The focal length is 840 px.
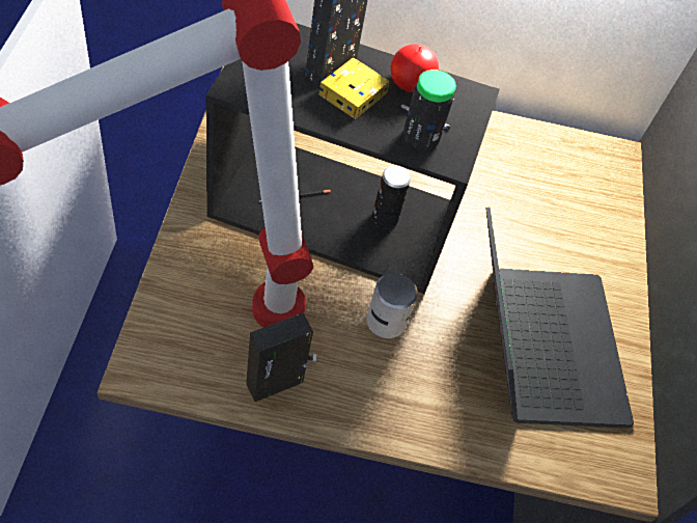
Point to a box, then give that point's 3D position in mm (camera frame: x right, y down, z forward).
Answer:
[354,87], at (9, -282, 1357)

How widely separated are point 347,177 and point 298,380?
471mm

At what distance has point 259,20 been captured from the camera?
2.966 ft

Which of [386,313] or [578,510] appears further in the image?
[578,510]

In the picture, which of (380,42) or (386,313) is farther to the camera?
(380,42)

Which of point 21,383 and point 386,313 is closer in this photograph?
point 386,313

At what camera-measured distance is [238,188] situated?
1.640 m

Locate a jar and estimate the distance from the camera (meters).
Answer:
(428, 110), 1.260 meters

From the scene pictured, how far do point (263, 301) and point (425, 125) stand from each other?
0.432 m

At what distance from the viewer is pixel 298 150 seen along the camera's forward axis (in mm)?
1717

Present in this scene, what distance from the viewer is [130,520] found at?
209.8 cm

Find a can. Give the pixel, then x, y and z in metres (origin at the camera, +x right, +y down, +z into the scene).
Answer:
(390, 197), at (0.078, -0.118, 1.549)

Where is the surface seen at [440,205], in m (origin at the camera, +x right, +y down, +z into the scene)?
(0.184, -0.112, 1.684)

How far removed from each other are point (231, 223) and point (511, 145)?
647 mm

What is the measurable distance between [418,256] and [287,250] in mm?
376

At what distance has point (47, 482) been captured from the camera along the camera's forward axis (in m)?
2.123

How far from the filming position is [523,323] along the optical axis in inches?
61.04

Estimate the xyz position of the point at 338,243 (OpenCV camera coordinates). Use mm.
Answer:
(-19, -35, 1597)

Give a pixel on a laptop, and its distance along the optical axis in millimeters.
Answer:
(558,348), 1530 millimeters

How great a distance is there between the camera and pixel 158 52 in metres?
0.925

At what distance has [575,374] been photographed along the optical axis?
150.4cm
